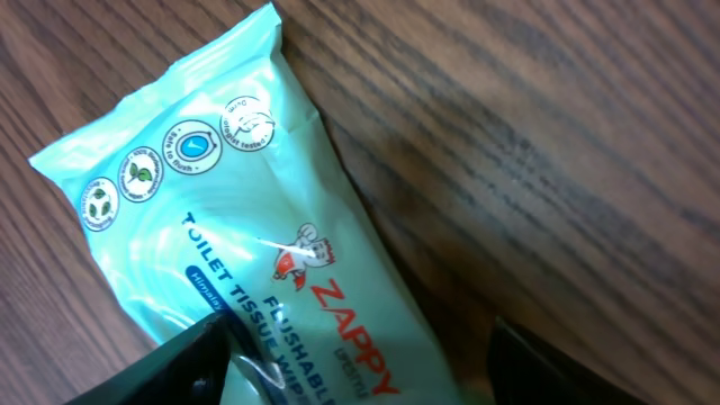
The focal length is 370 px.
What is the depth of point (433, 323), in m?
0.11
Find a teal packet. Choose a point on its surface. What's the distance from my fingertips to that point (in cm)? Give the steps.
Where the fingertips would meet: at (355, 334), depth ≈ 9.5 cm
Teal packet: at (200, 179), depth ≈ 9.2 cm
Forward = object depth - fingertip depth = 9.2 - 9.5 = -0.3 cm
Right of the fingertips ≈ -3.9 cm
Down from the fingertips ≈ -4.0 cm
Distance = √(forward² + right² + down²) = √((-0.3)² + (-3.9)² + (-4.0)²) = 5.6 cm
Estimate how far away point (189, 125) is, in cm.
9.5
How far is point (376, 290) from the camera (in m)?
0.09
